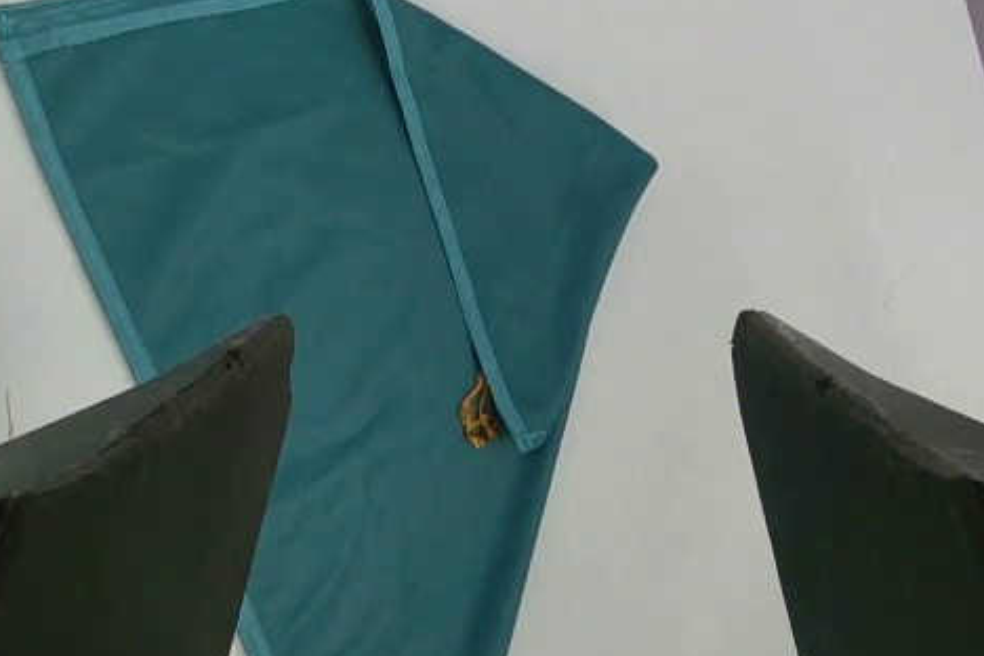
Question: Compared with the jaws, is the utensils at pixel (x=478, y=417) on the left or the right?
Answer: left

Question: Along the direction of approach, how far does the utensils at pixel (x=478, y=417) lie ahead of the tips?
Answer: approximately 4.9 in

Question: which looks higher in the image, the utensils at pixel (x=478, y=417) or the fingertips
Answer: the fingertips

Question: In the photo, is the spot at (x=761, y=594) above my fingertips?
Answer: no

